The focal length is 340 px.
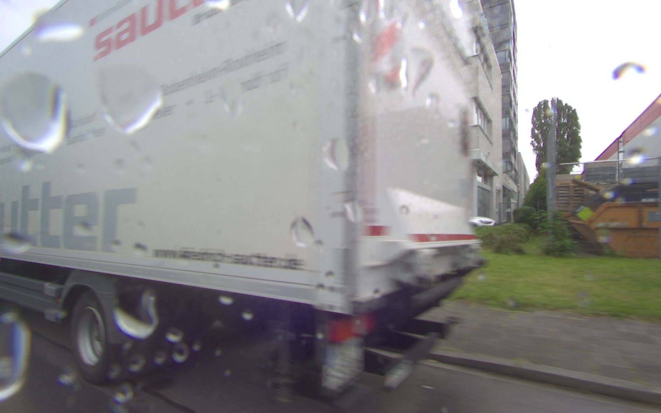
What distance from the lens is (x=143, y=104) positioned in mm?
2762

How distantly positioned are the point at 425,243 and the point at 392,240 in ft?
1.12

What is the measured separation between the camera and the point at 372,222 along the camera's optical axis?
5.76 ft

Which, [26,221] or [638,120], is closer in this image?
[26,221]

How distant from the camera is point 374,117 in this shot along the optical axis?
1788 mm

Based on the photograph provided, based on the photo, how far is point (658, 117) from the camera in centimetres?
2470

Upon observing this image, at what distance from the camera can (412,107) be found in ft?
7.15

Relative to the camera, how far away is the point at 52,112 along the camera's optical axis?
12.2 feet

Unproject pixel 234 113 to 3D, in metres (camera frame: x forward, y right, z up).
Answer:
(2.13, -0.59, 0.55)

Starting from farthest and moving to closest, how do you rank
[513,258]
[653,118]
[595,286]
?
[653,118] > [513,258] > [595,286]

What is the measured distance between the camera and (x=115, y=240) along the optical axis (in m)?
2.85

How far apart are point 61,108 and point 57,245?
137 cm

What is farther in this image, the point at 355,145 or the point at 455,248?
the point at 455,248

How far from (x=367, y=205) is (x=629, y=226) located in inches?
427

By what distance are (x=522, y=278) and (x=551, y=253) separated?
3.40 m

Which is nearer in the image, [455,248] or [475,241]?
[455,248]

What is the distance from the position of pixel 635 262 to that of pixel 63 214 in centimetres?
1079

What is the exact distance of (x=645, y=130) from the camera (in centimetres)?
2746

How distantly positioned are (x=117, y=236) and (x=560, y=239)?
10.2 meters

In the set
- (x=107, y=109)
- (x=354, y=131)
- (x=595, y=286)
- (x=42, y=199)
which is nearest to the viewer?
(x=354, y=131)

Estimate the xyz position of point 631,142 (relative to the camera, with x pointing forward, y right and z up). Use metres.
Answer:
(31.90, 27.88, 5.64)

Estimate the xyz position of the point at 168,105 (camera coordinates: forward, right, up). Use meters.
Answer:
(2.54, -1.18, 0.71)

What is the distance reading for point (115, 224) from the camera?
111 inches
